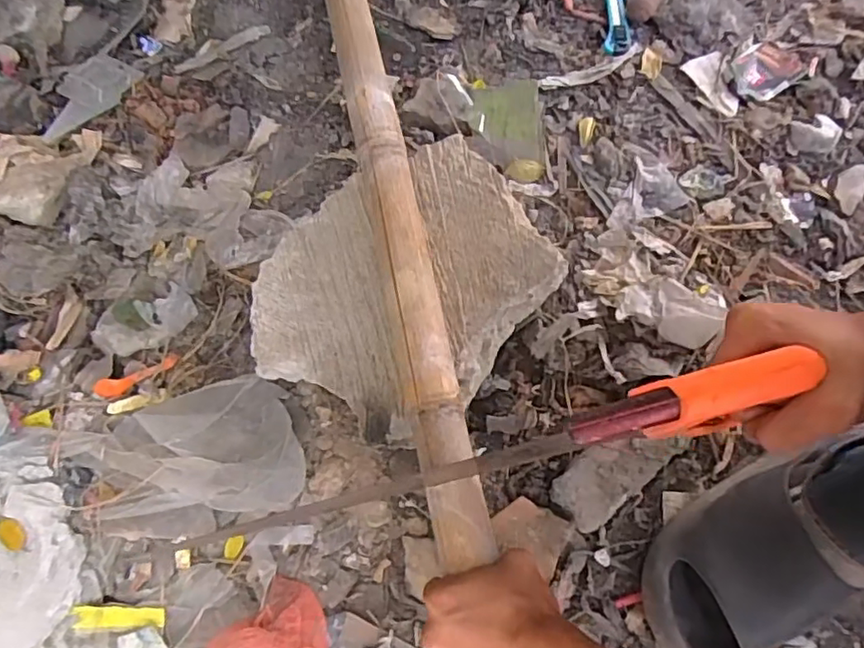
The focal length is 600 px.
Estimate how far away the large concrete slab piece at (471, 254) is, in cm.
59.4
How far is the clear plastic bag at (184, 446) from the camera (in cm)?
59.7
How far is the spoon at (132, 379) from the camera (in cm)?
64.9
